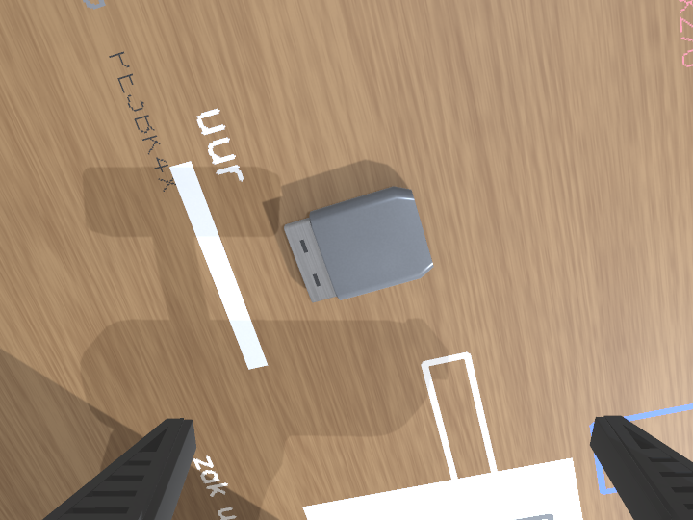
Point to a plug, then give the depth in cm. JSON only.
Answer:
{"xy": [360, 245], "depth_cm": 20.8}

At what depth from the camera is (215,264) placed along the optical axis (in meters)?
0.223

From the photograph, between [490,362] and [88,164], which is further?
[490,362]

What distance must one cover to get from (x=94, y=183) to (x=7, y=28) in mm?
59

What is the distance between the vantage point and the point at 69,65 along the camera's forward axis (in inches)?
7.80

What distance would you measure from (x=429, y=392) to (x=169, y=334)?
0.114 metres

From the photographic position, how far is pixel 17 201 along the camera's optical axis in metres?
0.218

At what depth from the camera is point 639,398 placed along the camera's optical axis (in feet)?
0.776

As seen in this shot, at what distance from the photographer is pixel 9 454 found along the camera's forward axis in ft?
0.866

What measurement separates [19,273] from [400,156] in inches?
6.42

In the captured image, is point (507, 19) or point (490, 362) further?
point (490, 362)

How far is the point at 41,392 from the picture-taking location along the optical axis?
0.250 m

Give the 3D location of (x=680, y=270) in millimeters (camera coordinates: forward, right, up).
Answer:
(215, 130, -4)

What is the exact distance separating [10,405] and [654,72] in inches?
11.73

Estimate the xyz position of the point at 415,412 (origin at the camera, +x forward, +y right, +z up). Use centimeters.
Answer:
(24.5, 3.0, -6.7)

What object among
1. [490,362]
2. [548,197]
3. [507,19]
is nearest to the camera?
[507,19]

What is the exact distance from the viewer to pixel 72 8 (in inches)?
7.53

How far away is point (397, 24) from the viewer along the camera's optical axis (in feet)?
0.618
